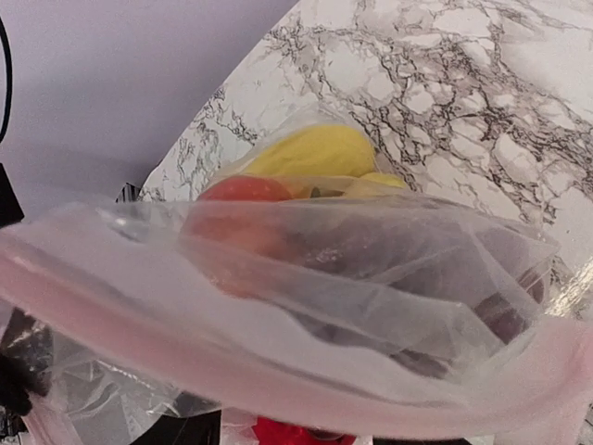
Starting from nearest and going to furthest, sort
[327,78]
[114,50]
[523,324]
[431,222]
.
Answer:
1. [523,324]
2. [431,222]
3. [327,78]
4. [114,50]

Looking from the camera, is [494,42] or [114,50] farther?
[114,50]

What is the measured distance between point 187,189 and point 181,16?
0.278 m

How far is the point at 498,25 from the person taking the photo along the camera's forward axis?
0.194 meters

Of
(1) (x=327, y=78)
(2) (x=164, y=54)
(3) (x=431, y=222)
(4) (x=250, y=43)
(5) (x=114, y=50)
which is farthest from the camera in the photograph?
(4) (x=250, y=43)

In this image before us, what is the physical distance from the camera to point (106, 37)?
1.239 ft

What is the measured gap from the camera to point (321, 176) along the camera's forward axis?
20.6 cm

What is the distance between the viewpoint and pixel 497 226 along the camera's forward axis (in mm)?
164

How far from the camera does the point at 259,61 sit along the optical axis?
397 mm

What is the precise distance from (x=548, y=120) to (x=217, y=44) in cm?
47.9

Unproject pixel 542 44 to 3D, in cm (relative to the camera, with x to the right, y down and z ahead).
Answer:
(19.7, -13.6, 16.6)

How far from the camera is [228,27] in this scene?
17.74 inches

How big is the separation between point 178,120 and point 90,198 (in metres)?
0.244

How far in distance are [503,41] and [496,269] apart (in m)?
0.184

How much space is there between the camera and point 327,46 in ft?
1.045

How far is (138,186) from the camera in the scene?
587 millimetres

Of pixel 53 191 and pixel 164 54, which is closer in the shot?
pixel 164 54

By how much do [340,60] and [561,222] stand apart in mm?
252

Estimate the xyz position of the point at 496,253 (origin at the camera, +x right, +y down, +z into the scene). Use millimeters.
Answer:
(121, 19, 159)

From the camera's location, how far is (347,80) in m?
0.282

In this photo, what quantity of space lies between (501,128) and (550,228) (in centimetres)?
7.6

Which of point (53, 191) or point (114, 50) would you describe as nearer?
point (114, 50)

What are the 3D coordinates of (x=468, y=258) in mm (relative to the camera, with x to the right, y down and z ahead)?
(104, 22, 165)
